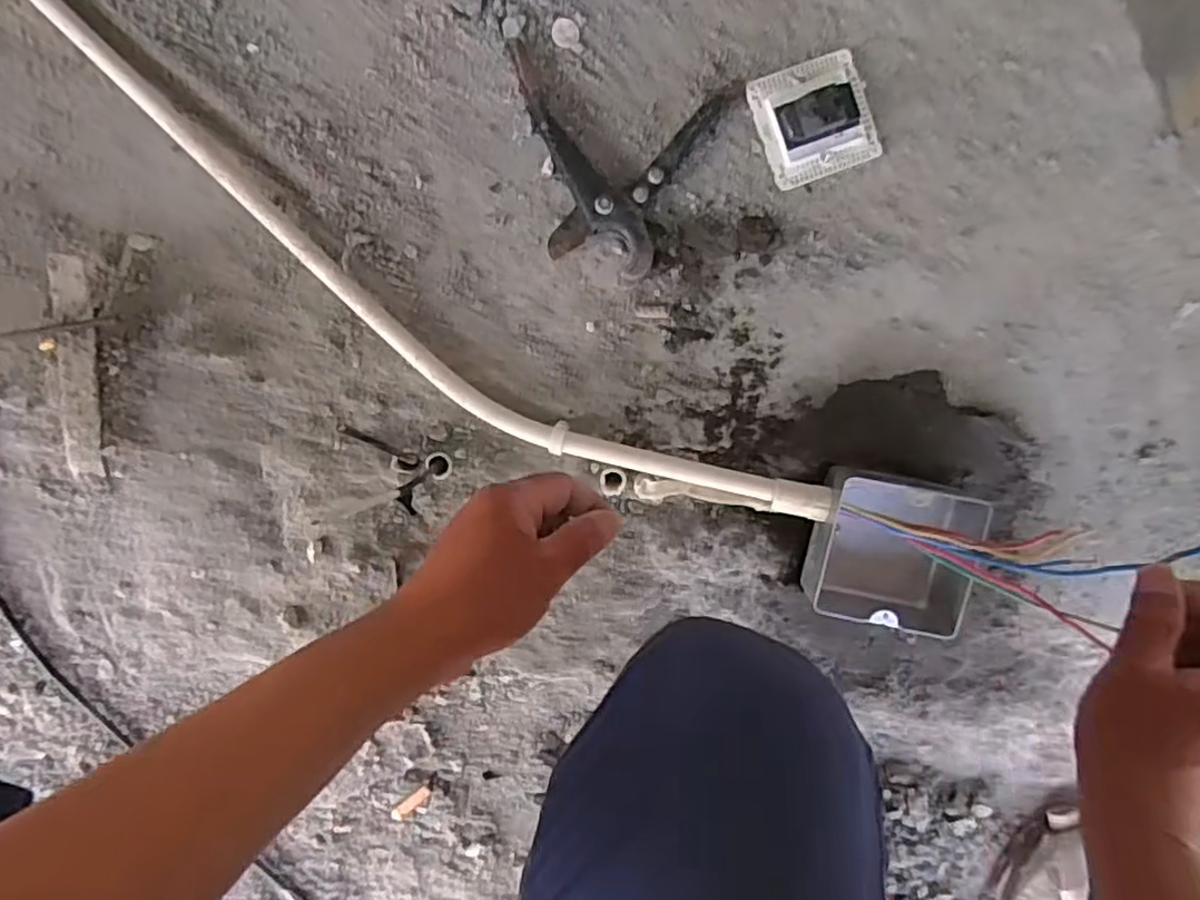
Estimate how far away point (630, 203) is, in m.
0.499
